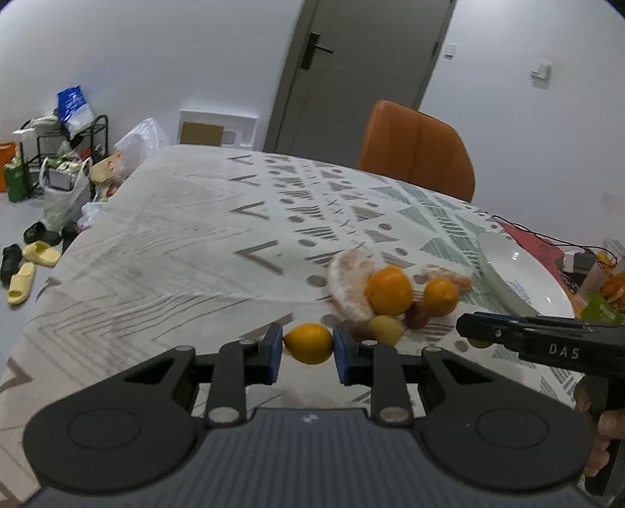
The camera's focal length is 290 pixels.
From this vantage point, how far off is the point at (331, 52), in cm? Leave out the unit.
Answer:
132.3
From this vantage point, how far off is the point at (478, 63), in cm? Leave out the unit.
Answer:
107.0
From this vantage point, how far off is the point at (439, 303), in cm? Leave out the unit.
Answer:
25.7
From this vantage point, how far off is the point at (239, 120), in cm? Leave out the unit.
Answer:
148.0
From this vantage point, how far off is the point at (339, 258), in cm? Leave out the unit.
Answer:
26.4
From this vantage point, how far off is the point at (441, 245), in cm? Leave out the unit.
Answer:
38.0
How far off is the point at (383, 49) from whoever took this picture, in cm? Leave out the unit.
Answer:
133.7
